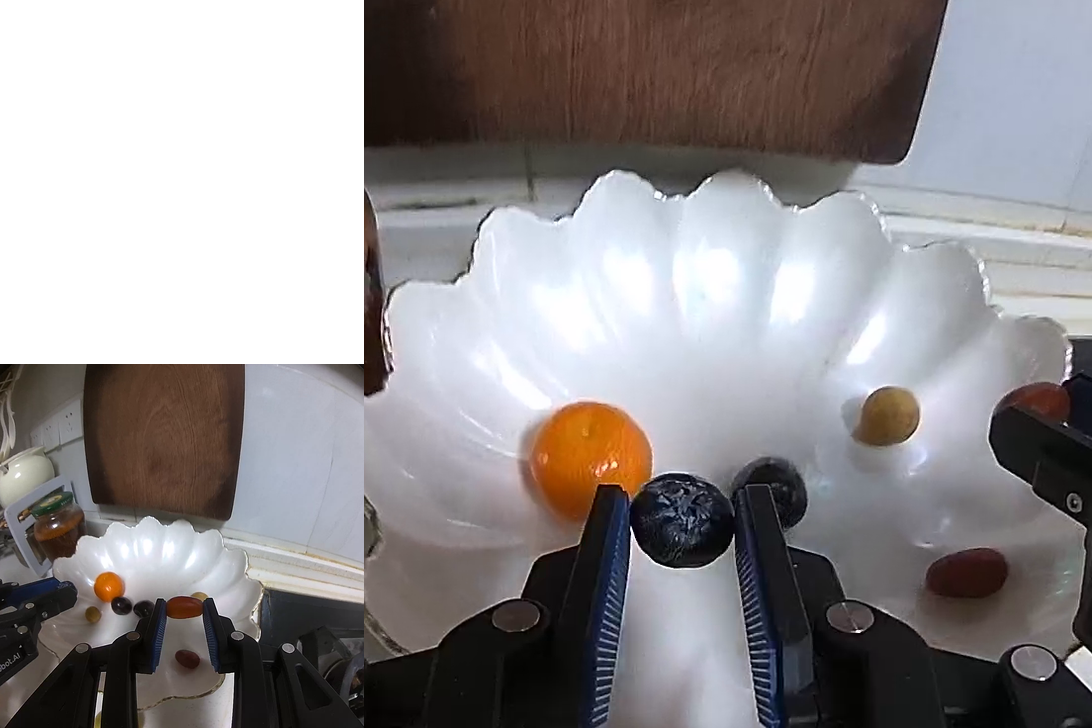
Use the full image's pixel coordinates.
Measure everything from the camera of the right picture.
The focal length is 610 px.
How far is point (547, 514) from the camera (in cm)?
22.0
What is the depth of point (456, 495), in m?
0.205
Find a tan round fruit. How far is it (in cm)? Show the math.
Location: (889, 416)
Opposite edges: (883, 446), (896, 387)
Size in the image = √((896 - 883)² + (446 - 387)²) = 60 px
Actual size ≈ 2.6 cm
Depth = focal length · actual size / size in the image = 610 · 2.6 / 60 = 26.4 cm
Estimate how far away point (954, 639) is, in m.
0.182
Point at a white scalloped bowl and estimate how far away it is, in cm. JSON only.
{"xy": [650, 279], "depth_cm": 29.5}
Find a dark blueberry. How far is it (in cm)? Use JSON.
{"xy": [682, 522], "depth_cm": 11.9}
